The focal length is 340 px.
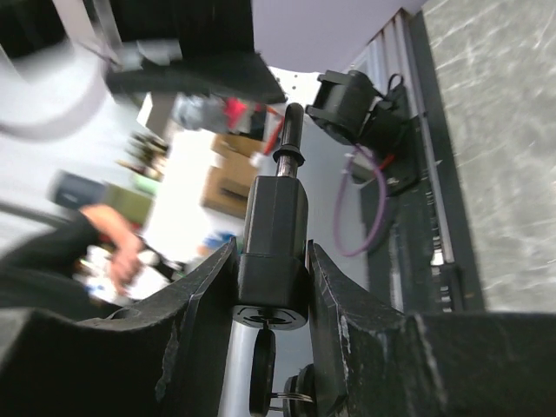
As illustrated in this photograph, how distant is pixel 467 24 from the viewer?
19.02 inches

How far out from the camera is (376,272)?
468 millimetres

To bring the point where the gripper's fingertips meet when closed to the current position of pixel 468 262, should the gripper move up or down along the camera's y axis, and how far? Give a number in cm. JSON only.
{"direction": "down", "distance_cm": 4.2}

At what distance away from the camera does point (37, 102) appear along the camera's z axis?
96.36 inches

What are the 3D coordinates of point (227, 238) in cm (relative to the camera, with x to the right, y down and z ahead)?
(-36.4, 20.3, 217.9)

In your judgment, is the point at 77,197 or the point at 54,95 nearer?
the point at 77,197

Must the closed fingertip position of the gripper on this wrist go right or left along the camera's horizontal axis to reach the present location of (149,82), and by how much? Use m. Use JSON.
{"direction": "left", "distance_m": 0.079}

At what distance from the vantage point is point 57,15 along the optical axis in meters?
0.206

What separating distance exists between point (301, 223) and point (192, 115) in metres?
1.475

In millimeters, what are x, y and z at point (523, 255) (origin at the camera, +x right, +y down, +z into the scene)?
(223, 46, 314)

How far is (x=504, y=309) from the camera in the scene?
0.313 m

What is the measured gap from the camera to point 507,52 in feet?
1.339

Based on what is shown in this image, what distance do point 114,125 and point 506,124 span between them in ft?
9.143

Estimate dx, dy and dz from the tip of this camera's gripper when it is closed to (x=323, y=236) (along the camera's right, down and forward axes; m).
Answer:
(0.076, 0.035, 0.463)

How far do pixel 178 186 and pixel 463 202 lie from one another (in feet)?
7.974

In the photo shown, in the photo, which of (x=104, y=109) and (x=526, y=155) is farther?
(x=104, y=109)

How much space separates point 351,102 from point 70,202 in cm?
235.8

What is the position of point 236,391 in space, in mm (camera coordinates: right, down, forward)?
(-98, 382, 702)

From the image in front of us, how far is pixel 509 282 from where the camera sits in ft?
1.041

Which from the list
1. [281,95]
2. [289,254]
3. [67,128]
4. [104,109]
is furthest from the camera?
[104,109]

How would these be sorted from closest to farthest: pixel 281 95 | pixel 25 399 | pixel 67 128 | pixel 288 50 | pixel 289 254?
pixel 25 399, pixel 289 254, pixel 281 95, pixel 288 50, pixel 67 128

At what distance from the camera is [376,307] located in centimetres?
7.7

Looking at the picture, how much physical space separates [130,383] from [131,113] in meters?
3.029

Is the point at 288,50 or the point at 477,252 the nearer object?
the point at 477,252

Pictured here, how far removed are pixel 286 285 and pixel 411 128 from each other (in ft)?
1.527

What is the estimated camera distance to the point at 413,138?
49.3 cm

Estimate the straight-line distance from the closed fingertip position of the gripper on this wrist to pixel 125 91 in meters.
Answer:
0.151
